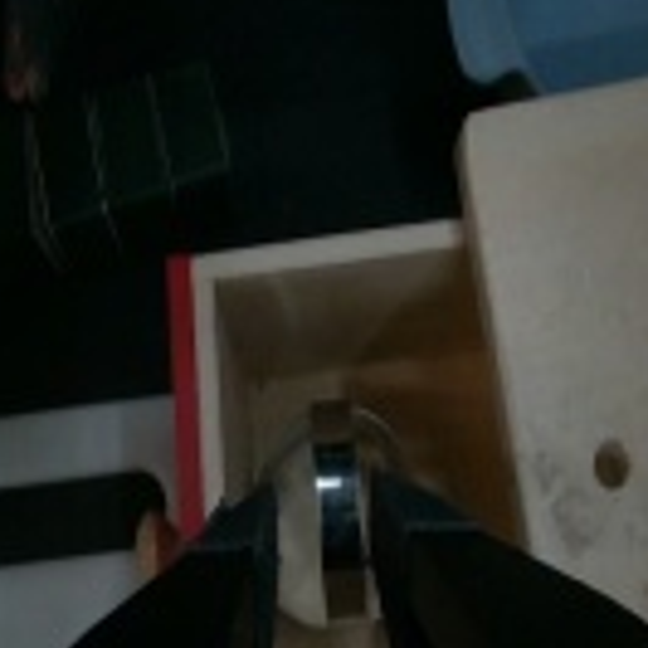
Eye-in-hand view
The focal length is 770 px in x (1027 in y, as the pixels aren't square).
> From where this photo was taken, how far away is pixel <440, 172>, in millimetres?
~300 millimetres
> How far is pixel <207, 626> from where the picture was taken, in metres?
~0.09 metres
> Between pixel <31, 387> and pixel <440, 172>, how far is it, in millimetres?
~166 millimetres
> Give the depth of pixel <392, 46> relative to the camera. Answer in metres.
~0.31 metres
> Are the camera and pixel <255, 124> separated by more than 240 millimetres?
yes
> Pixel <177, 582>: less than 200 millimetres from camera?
yes
